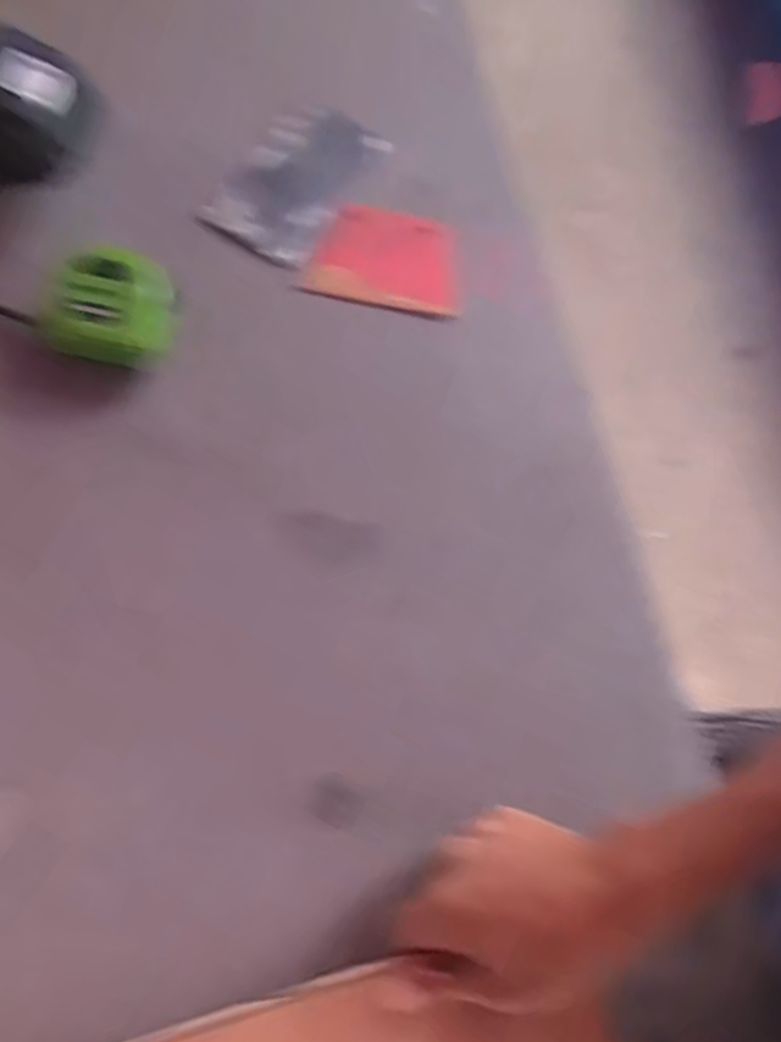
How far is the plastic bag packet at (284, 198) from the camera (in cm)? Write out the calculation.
Endpoints: (348, 116), (245, 247)
Real size: about 12.6 cm
Size in the image = sqrt((348 - 245)^2 + (247 - 116)^2) = 167 px
Focal length: about 770 px
Depth = focal length * real size / size in the image = 770 * 12.6 / 167 = 58.1 cm
